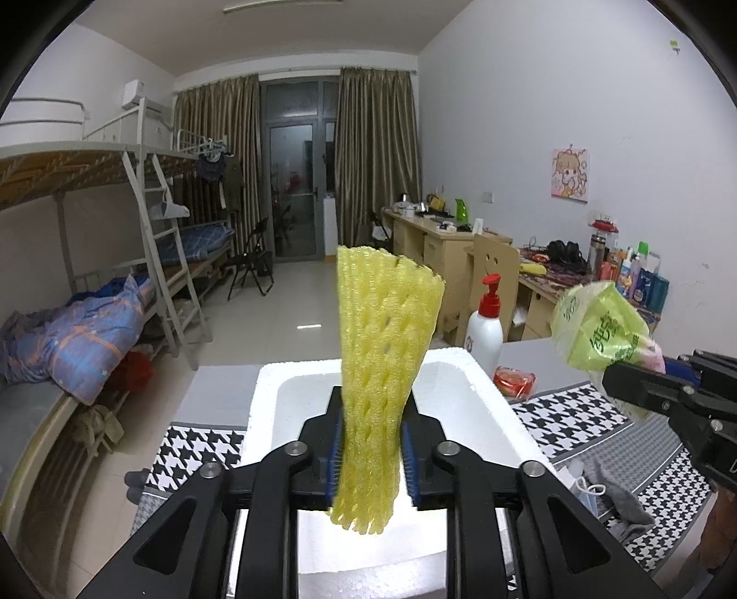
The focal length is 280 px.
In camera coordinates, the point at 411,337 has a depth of 0.09 metres.
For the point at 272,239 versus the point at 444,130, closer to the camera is the point at 444,130.
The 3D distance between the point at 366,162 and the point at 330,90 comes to 1.24 metres.
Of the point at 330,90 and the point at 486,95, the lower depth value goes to the point at 486,95.
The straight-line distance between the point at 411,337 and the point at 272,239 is 3.99 metres.
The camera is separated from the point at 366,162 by 3.27 metres.
